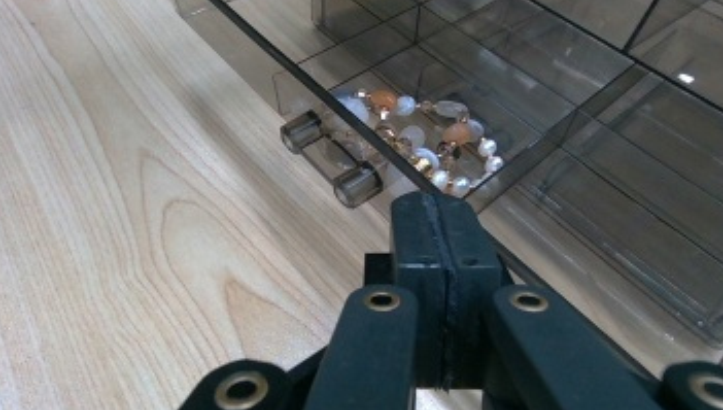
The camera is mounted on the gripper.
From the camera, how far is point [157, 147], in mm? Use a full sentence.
In this image, the depth of point [157, 147] is roughly 190 millimetres.
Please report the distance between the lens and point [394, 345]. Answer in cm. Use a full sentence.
In this image, the depth of point [394, 345] is roughly 6.0 centimetres.
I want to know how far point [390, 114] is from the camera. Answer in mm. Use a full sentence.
Relative to the camera, point [390, 114] sits at a depth of 209 millimetres.
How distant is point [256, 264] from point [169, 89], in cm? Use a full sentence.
The vector from point [169, 89] to point [256, 264] has a length of 10.5 centimetres.
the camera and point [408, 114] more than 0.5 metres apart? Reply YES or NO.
NO
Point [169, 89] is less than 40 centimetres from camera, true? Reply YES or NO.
YES
